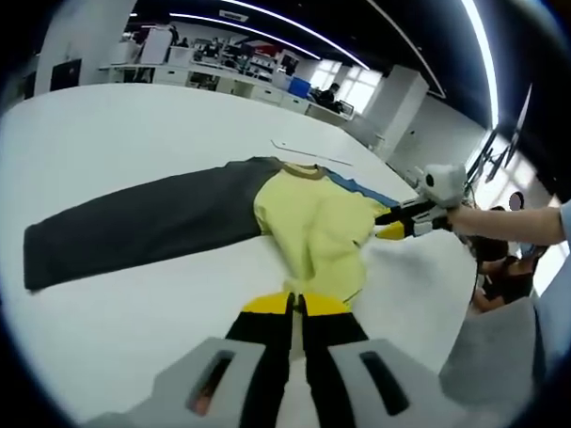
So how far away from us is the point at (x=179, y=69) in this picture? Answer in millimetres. about 1416 millimetres
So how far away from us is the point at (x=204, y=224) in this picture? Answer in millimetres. about 212 millimetres
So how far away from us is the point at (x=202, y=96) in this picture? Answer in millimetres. about 653 millimetres
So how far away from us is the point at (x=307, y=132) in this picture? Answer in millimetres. about 726 millimetres
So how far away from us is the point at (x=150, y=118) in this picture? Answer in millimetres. about 369 millimetres
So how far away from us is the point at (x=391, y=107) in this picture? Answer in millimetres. about 3332 millimetres
